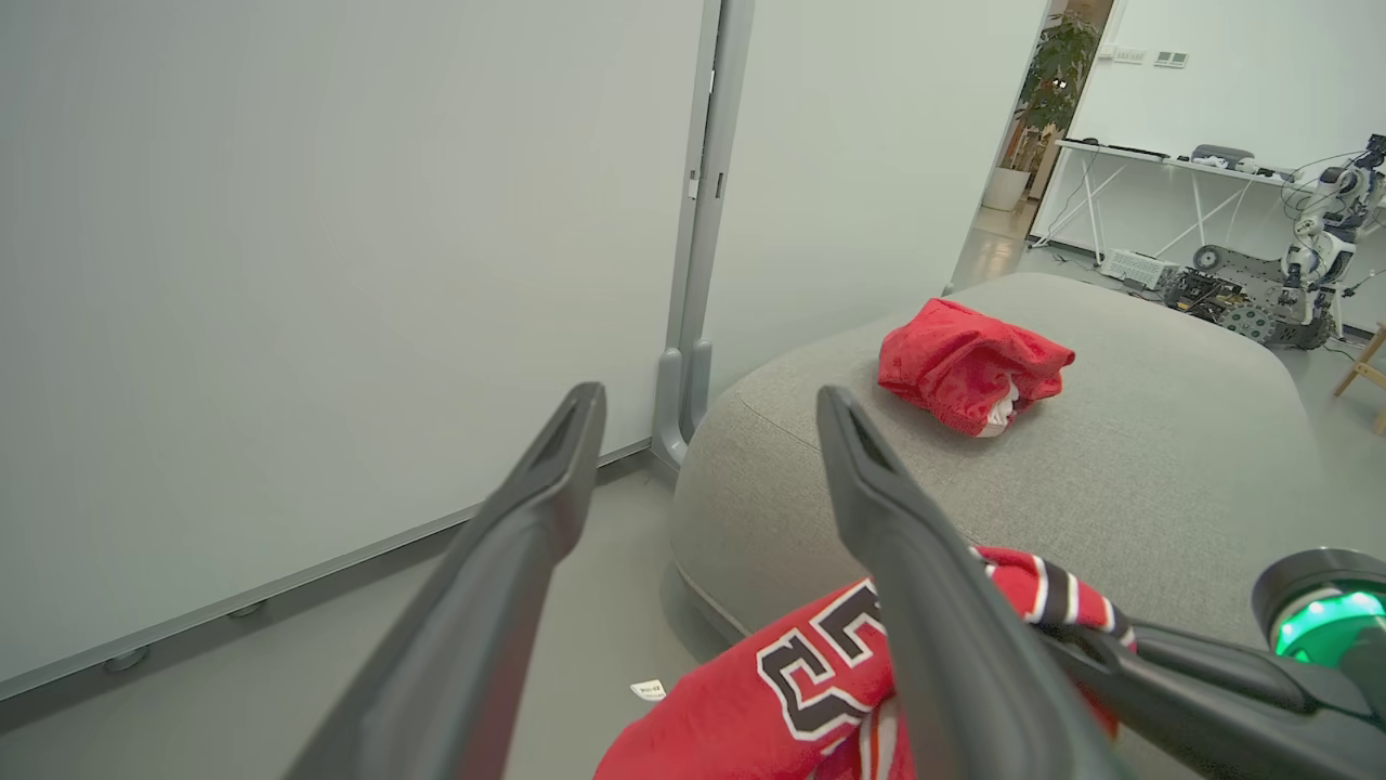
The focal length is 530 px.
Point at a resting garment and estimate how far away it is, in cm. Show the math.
Location: (964, 363)
Endpoints: (948, 427), (991, 318)
Size in pixels = sqrt((991 - 948)^2 + (427 - 318)^2) = 117 px
True size: about 9.3 cm
Distance from the camera = focal length * true size / size in pixels = 530 * 9.3 / 117 = 42.1 cm
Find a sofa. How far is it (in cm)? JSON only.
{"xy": [1137, 455], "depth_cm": 44.9}
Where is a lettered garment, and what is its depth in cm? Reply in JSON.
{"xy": [801, 673], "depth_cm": 15.3}
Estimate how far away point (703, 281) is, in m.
0.80
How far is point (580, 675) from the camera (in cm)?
58.0
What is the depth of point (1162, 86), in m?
2.97
